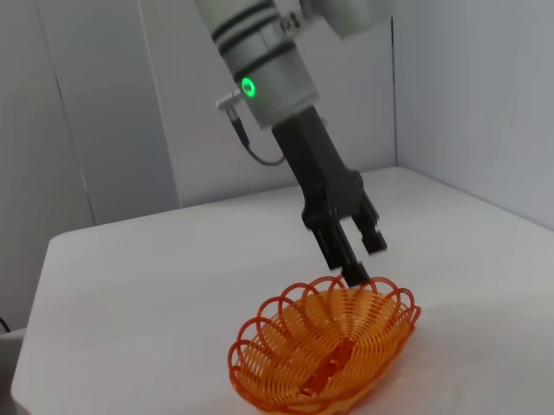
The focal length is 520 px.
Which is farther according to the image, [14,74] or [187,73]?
[14,74]

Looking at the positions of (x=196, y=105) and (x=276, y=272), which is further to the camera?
(x=196, y=105)

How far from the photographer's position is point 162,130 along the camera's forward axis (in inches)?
46.85

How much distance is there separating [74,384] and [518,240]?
487mm

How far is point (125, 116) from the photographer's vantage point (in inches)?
45.92

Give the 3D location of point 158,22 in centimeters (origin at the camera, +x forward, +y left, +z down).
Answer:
(78.1, 18.3, -27.6)

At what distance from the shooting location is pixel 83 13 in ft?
3.549

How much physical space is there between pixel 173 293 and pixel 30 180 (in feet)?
2.399

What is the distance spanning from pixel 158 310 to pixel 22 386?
0.142 metres

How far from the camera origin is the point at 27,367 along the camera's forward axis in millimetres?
477

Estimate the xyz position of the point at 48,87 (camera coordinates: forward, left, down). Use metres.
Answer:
(1.107, 0.489, -0.253)

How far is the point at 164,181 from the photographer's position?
48.62 inches

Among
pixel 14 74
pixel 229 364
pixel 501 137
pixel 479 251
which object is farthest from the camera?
pixel 14 74

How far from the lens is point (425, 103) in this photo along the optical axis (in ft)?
2.720

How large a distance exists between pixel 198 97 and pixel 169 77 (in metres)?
0.053

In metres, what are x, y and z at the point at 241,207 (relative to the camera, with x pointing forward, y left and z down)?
(0.834, 0.065, -0.003)

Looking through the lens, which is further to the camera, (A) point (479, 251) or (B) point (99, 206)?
(B) point (99, 206)

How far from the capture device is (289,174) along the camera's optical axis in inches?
35.93

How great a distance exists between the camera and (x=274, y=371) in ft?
1.326

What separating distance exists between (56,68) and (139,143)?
0.225 meters

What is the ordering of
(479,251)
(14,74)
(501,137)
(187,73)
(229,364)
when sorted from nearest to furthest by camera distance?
(229,364) → (479,251) → (501,137) → (187,73) → (14,74)

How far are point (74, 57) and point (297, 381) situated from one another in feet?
3.109

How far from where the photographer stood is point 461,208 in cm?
71.8
